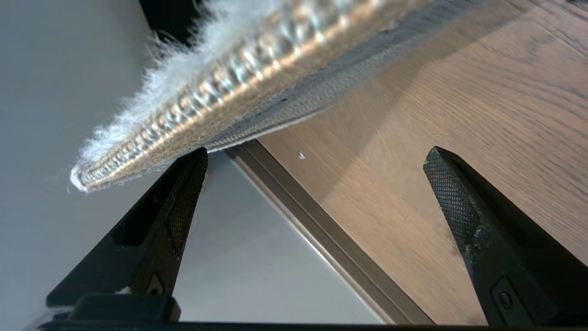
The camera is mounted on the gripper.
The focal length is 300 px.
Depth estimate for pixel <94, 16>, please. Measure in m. 0.230 meters
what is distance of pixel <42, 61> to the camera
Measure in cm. 22.5 centimeters
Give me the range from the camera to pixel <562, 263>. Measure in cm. 6.6 centimeters
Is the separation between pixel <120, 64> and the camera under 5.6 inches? no
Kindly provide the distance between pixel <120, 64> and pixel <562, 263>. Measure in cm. 32.5 centimeters
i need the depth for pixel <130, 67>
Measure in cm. 28.1 centimeters
